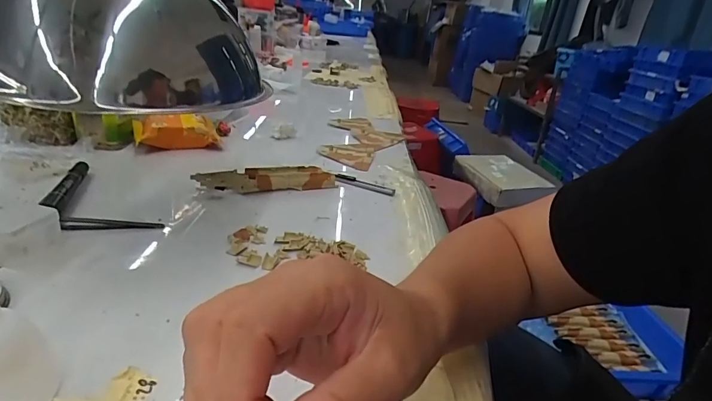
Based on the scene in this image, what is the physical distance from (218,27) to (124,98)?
0.345ft

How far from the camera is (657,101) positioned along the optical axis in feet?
7.05

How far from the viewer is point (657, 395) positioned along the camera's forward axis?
2.198 ft

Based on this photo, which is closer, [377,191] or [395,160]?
[377,191]

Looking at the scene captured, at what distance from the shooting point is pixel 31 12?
0.33 m

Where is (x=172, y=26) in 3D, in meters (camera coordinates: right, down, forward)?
(-0.154, -0.146, 0.350)

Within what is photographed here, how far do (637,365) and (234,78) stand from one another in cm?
81.6

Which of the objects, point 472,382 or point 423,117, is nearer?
point 472,382

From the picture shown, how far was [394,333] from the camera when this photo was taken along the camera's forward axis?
0.15 meters

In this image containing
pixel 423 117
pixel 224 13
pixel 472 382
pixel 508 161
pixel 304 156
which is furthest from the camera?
pixel 423 117

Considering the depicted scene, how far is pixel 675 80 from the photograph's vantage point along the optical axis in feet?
6.71

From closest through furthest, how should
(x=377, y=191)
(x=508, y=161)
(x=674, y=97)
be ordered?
(x=377, y=191) → (x=508, y=161) → (x=674, y=97)

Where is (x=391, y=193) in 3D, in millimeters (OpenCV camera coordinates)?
(47, -9, 553)

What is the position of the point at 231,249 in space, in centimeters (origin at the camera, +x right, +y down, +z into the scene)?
(-11.7, 4.7, 39.2)

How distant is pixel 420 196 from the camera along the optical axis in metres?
0.52

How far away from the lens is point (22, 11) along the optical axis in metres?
0.33

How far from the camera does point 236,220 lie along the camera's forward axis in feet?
1.50

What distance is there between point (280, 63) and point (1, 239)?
4.809ft

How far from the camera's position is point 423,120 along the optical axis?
281.3cm

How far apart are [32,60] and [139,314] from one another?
21.9cm

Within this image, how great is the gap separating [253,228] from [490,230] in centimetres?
23.5

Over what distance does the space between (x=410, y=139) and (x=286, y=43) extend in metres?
0.91

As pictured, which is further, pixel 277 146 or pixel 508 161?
pixel 508 161
